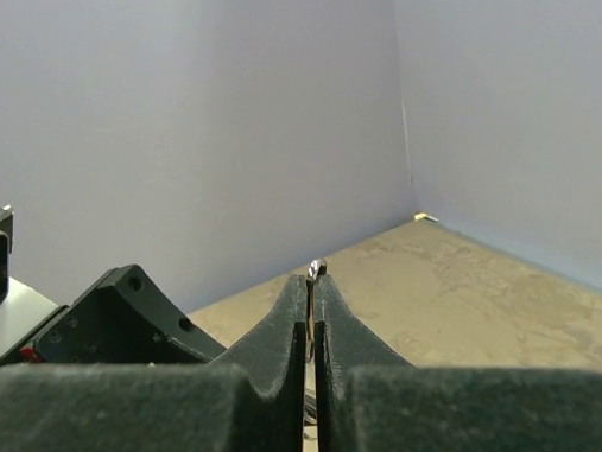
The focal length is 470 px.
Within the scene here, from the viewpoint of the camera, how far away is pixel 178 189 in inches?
27.73

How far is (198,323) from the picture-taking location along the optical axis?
69.2cm

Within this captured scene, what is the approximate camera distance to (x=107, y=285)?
22.3cm

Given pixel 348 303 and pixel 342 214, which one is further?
pixel 342 214

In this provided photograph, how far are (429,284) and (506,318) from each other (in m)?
0.13

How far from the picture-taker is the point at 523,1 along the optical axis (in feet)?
1.86

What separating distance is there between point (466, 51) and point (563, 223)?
0.28m

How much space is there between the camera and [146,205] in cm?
69.0

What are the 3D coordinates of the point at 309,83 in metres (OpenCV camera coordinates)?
(0.014, -0.228, 0.750)

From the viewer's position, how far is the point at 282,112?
743 millimetres

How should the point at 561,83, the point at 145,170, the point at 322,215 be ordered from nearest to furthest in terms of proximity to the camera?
the point at 561,83 → the point at 145,170 → the point at 322,215

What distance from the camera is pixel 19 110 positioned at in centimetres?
59.1

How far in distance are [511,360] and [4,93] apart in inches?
26.48

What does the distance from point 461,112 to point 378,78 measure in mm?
162

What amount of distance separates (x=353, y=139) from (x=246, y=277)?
300 mm

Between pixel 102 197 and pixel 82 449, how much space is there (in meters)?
0.68

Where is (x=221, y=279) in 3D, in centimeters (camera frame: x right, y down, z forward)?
(-13.1, 8.8, 77.2)

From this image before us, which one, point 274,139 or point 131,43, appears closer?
point 131,43

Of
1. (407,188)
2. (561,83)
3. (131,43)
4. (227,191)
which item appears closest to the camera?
(561,83)

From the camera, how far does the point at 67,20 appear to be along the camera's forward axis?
0.59 m

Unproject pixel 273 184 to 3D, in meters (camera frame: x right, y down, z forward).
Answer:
(-0.044, -0.068, 0.770)

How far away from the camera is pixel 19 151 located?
0.60 meters
